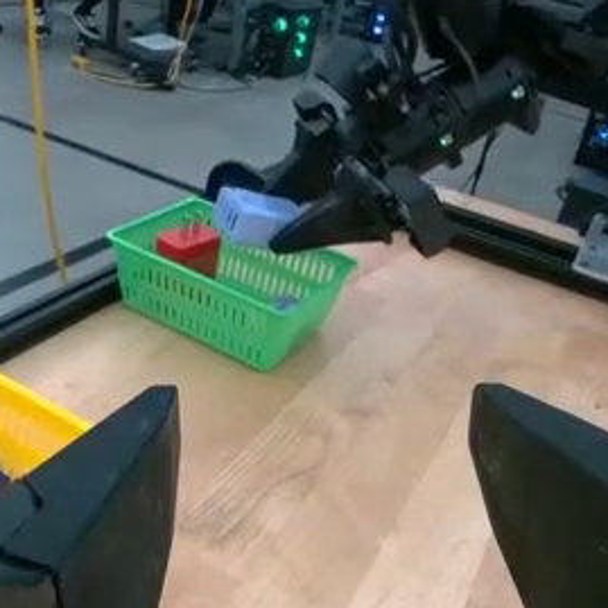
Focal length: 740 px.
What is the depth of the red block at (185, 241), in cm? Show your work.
Real span ~ 4.5 cm
Opposite edges: (162, 231), (218, 255)
Span in the image = sqrt((218 - 162)**2 + (255 - 231)**2) = 61 px
Depth = focal length * real span / span in the image = 740 * 4.5 / 61 = 54.6 cm
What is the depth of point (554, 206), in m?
3.333
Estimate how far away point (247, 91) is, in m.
4.641
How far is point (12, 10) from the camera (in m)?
5.398
